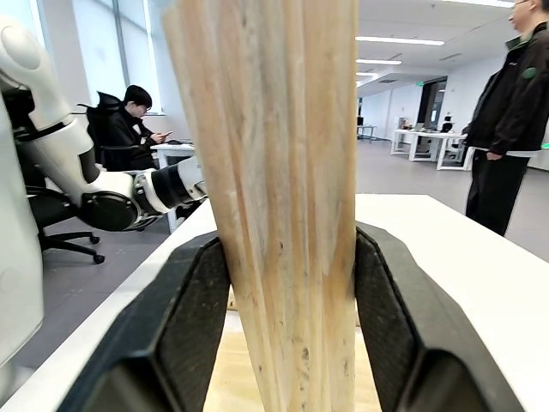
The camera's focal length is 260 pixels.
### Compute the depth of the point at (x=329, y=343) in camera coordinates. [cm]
~9.2cm

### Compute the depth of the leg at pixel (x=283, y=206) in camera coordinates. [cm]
~7.5cm

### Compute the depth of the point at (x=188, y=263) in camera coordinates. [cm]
~6.9cm

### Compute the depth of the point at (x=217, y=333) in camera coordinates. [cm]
~8.0cm

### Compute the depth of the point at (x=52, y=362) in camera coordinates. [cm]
~26.4cm

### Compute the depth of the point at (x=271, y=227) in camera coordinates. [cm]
~7.7cm

